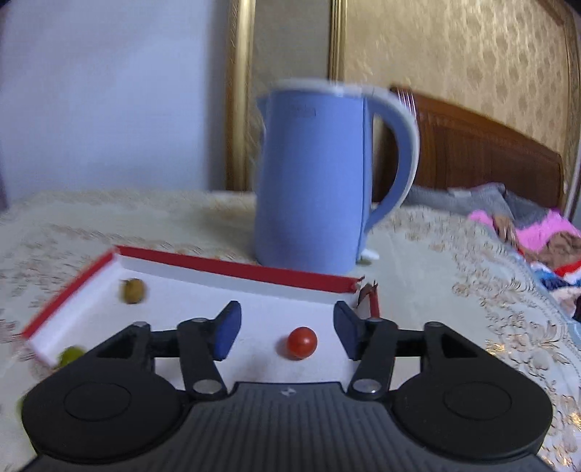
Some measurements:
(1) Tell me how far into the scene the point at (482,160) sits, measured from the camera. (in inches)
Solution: 41.3
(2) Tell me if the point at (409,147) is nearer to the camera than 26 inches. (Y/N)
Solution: Y
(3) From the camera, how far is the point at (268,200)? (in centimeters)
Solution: 32.8
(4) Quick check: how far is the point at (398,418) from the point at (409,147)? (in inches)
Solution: 11.7
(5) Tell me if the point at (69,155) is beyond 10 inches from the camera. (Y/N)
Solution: Y
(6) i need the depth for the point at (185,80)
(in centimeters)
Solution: 83.2
